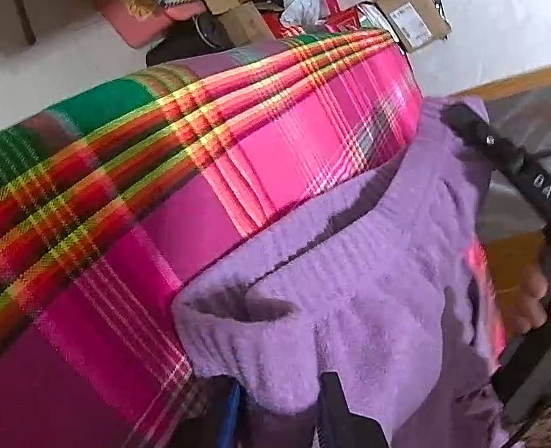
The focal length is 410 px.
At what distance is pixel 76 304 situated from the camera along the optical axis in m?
0.093

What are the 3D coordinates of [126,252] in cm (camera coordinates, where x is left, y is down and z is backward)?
(4.3, 0.7, -11.0)

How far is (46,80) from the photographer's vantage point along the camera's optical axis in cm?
80.9

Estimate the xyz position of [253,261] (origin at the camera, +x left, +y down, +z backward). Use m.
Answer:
(0.008, 0.013, -0.147)

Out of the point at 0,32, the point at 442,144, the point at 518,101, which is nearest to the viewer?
the point at 442,144

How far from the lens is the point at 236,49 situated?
199 millimetres

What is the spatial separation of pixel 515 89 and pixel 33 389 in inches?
57.26

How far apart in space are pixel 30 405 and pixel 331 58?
0.977 ft

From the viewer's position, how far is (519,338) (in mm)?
230

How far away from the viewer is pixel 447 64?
1191 mm

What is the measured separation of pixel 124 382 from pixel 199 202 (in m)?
0.067

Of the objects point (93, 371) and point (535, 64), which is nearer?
point (93, 371)

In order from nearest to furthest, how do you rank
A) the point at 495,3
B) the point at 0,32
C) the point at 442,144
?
the point at 442,144
the point at 0,32
the point at 495,3

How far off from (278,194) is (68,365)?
0.390ft

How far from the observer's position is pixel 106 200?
0.109 metres

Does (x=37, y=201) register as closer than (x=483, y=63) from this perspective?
Yes

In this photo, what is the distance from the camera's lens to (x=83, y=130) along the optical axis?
0.356 ft

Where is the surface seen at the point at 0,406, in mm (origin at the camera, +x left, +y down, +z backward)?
(62, 38, -68)

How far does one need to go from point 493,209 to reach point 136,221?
1913 mm

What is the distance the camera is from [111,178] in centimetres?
11.2

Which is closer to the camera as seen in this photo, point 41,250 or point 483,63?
point 41,250

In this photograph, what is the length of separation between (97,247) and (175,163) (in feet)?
0.148

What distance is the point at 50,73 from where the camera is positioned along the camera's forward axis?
820mm
